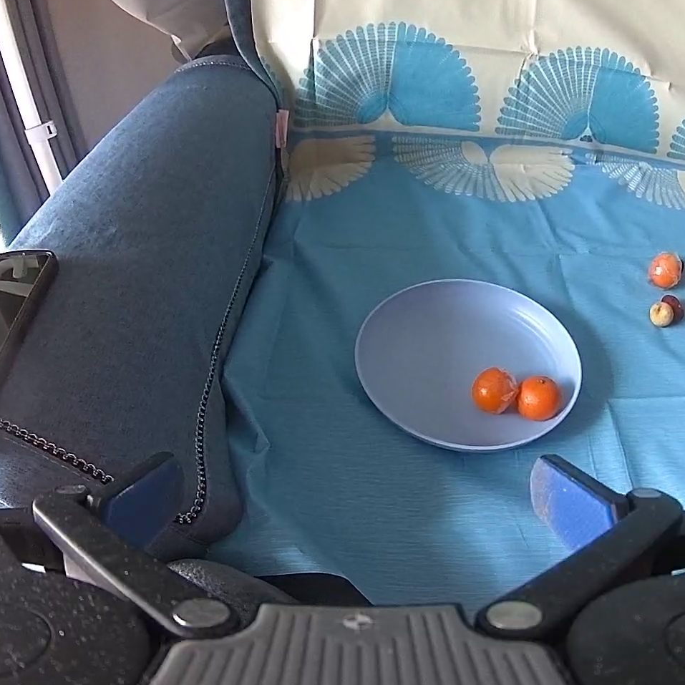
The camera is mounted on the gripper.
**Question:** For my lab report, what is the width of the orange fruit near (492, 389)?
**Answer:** 3.6 centimeters

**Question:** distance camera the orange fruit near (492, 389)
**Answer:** 41.6 centimeters

